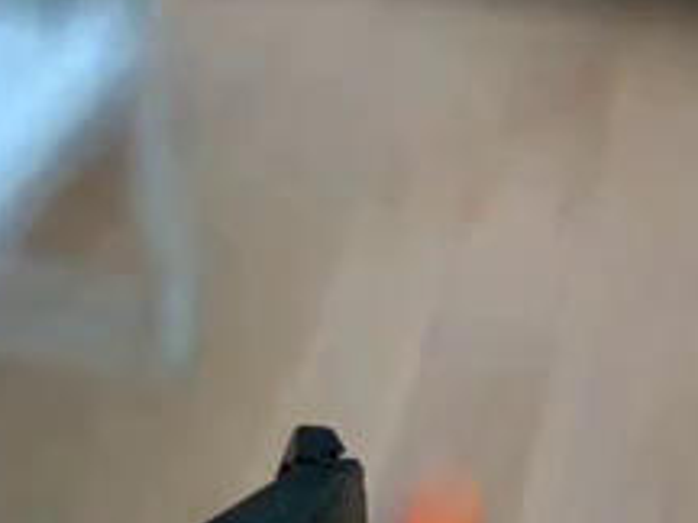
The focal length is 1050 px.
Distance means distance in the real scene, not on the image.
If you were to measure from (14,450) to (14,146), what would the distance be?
0.140 m

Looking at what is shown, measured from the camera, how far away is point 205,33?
22.20 inches

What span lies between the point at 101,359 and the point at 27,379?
2.6 centimetres

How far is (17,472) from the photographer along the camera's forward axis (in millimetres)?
369

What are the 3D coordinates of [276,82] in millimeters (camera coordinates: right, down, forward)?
(-33, -88, 530)

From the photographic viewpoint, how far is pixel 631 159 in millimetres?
478

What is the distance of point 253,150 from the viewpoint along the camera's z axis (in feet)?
1.615

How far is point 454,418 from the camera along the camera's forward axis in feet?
1.229

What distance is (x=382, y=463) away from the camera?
0.363m

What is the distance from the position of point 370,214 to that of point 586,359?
11.8 centimetres

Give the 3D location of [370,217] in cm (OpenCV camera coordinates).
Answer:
(1.1, -1.8, 45.6)

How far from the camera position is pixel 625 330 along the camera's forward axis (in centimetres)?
40.1

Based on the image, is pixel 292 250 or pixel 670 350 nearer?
pixel 670 350

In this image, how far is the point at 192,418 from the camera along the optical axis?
0.382 meters

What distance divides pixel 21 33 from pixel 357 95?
0.757 feet

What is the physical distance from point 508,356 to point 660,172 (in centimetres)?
13.7

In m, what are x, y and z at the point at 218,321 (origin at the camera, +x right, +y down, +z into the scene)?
(-0.048, 0.023, 0.415)

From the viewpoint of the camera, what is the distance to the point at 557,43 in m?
0.550

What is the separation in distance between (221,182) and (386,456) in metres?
0.165
